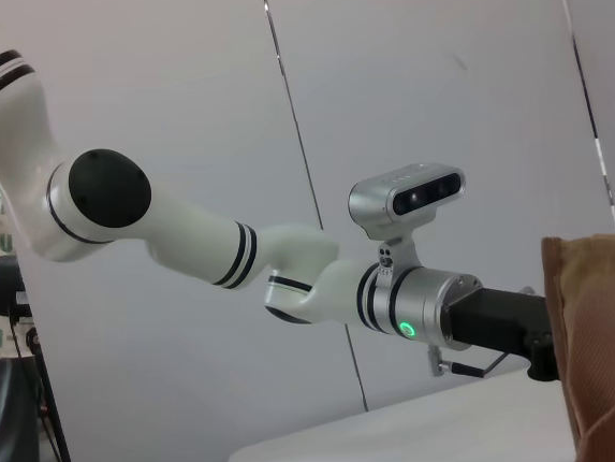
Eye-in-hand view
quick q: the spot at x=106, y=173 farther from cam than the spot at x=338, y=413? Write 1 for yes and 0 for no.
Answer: 0
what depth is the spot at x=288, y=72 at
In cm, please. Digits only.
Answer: 89.2
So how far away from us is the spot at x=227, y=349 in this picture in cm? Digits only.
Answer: 88.0
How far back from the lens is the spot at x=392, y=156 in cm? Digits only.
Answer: 90.8
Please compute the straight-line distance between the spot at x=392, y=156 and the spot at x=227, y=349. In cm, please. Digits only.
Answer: 35.1
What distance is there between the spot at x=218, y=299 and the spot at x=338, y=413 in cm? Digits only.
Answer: 22.7
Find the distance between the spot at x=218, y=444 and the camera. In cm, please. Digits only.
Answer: 87.6
